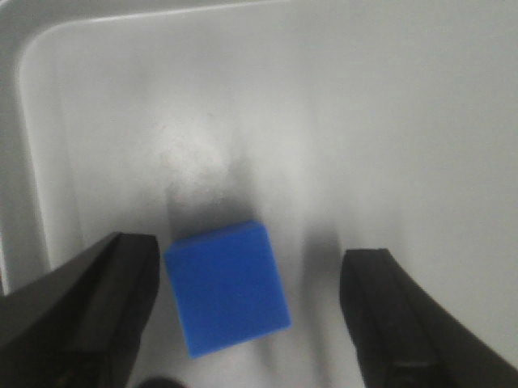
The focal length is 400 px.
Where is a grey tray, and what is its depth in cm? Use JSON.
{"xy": [32, 121], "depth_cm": 16.1}
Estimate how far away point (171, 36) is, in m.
0.161
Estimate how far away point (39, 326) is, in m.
0.069
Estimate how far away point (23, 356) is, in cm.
6.4
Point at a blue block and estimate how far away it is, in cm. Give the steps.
Location: (228, 286)
Edges: (176, 302), (277, 274)
Apparent span = √((277 - 176)² + (302 - 274)²) = 105 px
Physical span ≈ 3.4 cm
Depth = focal length · physical span / apparent span = 400 · 3.4 / 105 = 13.0 cm
